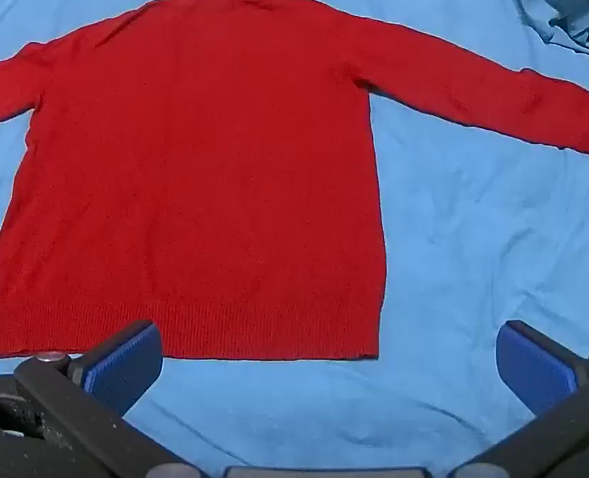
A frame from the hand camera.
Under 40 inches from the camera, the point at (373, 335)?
Yes

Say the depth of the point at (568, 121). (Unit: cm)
~64.9 centimeters

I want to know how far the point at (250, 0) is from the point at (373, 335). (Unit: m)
~0.577 meters

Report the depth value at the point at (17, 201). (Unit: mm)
~610 millimeters

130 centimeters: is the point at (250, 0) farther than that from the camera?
No

